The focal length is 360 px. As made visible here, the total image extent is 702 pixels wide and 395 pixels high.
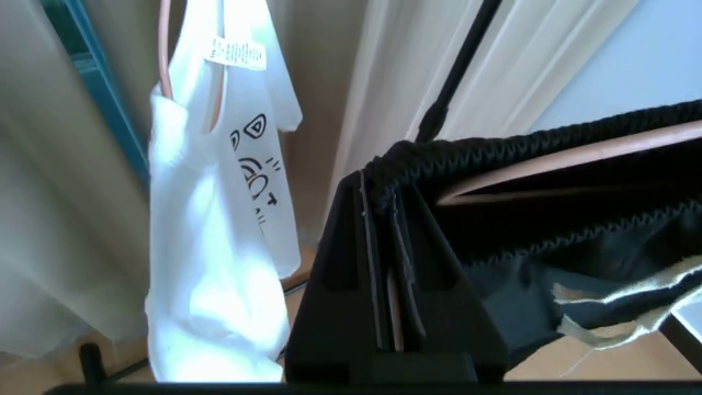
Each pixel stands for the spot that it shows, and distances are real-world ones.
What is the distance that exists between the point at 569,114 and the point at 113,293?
57.59 inches

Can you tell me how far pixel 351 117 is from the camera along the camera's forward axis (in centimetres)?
80.7

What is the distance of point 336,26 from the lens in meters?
0.59

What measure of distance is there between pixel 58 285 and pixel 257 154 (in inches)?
21.44

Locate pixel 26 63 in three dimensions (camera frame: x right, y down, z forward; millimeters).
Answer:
(-354, -149, 393)

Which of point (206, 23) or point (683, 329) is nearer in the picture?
point (206, 23)

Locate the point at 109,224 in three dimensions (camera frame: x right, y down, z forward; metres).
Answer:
(-0.447, 0.049, 0.665)

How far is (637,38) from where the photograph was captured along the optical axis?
971 mm

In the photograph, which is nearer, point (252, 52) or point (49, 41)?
point (252, 52)

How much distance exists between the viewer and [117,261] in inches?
30.52

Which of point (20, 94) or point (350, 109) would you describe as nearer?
point (20, 94)

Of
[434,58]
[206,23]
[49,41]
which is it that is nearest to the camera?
[206,23]

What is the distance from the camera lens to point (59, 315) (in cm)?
79.6

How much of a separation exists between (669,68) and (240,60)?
3.949ft

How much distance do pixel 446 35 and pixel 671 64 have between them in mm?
707

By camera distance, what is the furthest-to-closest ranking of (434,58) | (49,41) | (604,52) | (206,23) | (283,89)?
(604,52), (434,58), (283,89), (49,41), (206,23)

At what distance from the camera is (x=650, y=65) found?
977 millimetres

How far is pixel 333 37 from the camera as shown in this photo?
60.9cm

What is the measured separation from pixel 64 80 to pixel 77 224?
325mm

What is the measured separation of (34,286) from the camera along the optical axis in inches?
25.88

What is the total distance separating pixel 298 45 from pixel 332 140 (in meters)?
0.29

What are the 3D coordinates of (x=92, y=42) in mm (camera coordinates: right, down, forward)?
(-297, -182, 414)

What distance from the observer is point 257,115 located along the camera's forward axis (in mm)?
406
